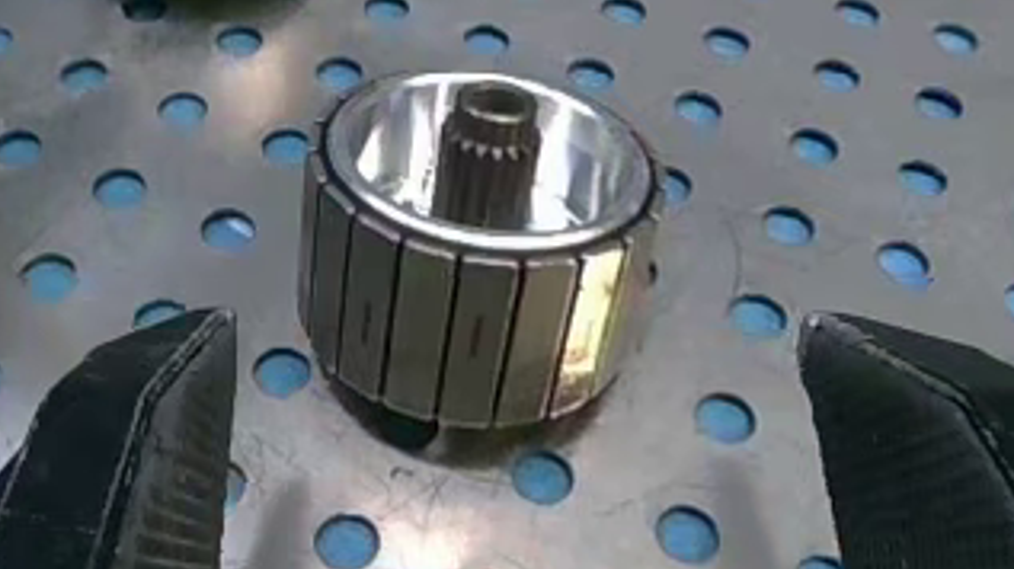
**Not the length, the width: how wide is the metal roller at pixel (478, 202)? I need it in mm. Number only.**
35

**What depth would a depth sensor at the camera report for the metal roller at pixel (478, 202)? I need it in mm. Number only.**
123

